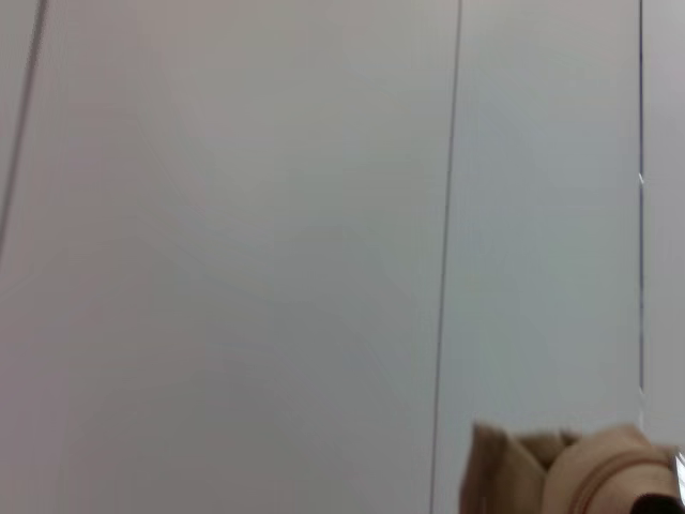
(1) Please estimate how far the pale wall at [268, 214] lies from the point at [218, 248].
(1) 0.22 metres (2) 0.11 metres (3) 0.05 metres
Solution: 3
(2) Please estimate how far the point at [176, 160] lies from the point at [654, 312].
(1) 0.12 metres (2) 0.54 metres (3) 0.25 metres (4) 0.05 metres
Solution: 2
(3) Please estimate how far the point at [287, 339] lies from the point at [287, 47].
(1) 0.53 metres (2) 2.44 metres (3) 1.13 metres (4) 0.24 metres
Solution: 4
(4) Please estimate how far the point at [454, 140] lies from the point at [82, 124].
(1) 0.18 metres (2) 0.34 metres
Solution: 2
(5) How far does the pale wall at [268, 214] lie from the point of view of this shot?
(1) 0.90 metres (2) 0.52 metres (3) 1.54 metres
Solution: 2
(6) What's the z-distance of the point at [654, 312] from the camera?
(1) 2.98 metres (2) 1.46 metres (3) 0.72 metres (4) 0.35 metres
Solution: 3
